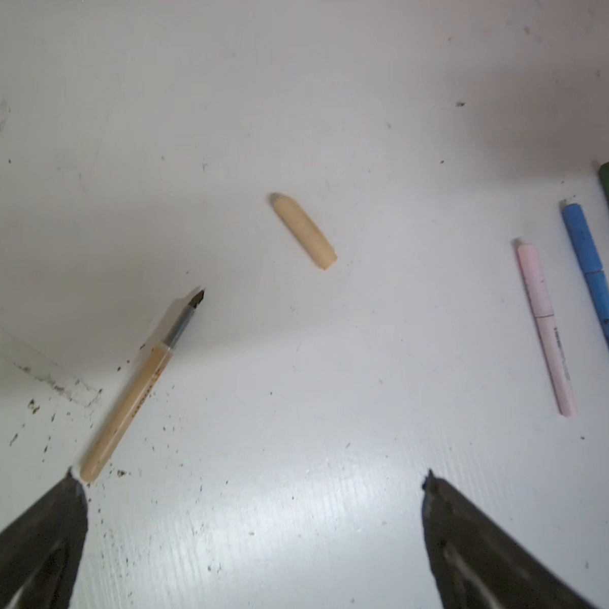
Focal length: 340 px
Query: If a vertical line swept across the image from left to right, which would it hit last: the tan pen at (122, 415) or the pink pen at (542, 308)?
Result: The pink pen
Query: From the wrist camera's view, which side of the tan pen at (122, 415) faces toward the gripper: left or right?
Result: Right
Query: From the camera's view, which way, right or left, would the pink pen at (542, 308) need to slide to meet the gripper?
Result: Left
